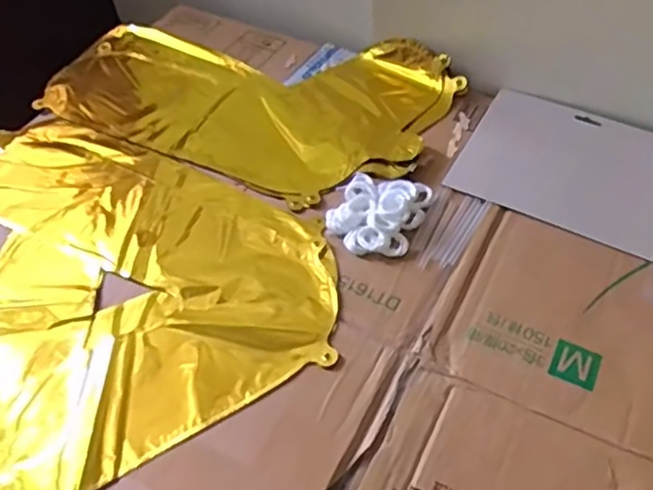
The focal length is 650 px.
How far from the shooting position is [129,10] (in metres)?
1.099

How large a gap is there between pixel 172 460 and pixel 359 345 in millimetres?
155

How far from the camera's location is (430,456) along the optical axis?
0.449 m

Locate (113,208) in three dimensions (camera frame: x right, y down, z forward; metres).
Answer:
(-0.192, -0.034, 0.601)

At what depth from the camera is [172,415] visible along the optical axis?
47.7 centimetres

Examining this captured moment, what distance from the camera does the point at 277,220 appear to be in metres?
0.586

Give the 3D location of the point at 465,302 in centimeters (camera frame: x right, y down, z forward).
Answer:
(11.2, 4.6, 52.4)

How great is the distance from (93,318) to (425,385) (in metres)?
0.267

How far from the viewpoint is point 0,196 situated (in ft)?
2.081

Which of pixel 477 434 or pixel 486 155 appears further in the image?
pixel 486 155

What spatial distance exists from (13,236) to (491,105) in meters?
0.479

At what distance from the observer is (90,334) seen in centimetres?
52.2

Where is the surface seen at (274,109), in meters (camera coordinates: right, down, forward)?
(-0.053, -0.141, 0.675)

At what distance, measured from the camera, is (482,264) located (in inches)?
21.52

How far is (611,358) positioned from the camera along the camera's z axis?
1.589ft

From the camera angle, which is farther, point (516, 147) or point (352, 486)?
point (516, 147)

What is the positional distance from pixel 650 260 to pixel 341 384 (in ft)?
0.927

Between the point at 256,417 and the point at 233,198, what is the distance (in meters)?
0.215

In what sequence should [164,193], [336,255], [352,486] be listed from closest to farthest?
[352,486] → [336,255] → [164,193]

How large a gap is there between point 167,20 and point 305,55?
0.198 metres

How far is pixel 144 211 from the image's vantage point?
1.966 feet

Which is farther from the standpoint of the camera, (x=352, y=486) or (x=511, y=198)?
(x=511, y=198)

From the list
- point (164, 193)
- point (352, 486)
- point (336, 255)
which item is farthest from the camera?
point (164, 193)
